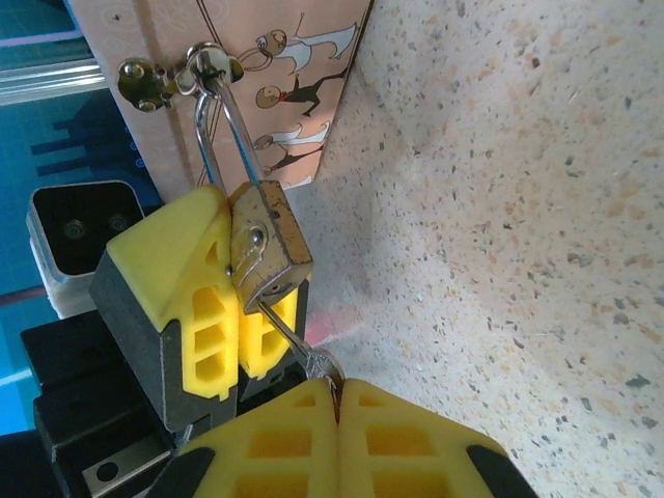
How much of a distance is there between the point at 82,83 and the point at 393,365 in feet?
2.726

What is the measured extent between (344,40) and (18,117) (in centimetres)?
83.7

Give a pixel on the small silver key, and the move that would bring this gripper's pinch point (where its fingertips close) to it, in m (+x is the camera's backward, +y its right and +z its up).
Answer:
[316, 363], offset (-0.004, -0.005, 0.008)

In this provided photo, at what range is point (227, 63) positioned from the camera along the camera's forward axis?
13.0cm

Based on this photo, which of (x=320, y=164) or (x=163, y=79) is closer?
(x=163, y=79)

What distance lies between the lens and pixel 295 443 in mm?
73

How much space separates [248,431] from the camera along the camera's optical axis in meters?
0.070

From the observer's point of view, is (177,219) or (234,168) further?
(234,168)

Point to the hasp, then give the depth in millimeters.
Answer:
(198, 67), 124 millimeters

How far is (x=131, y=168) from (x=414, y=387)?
0.733 m

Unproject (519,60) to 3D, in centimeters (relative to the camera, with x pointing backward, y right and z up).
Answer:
(-9.0, 4.1, 4.3)

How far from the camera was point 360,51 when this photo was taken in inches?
5.98

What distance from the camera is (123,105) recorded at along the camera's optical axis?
130 mm

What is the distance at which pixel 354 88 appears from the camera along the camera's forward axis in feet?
0.541

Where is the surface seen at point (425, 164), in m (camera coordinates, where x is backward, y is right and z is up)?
(-0.135, 0.031, 0.030)

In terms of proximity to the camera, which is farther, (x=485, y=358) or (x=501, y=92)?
(x=485, y=358)

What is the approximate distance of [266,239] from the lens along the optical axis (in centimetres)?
10.7

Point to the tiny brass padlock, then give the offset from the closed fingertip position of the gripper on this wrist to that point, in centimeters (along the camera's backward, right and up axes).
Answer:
(272, 252), offset (-1.3, -1.7, 3.5)

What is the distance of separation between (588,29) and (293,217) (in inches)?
2.93

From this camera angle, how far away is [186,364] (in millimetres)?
113
